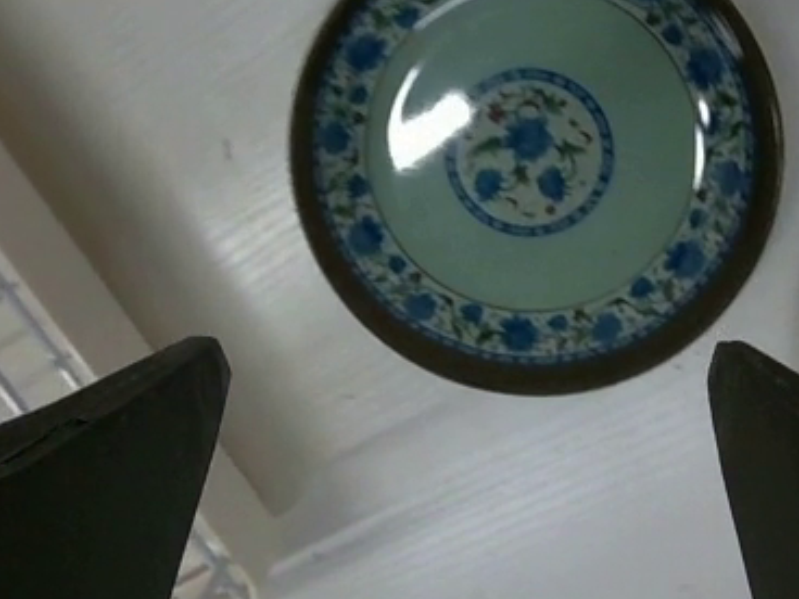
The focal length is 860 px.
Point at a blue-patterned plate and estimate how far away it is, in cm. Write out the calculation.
Pixel: (537, 129)
Opposite edges: (292, 149), (778, 149)
Size in the image = 778 − 292 = 486 px
Actual size ≈ 14.9 cm
Distance from the camera = focal length × actual size ÷ size in the image = 860 × 14.9 ÷ 486 = 26.4 cm
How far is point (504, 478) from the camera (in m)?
0.31
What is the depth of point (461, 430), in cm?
30.7
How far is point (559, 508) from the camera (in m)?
0.31
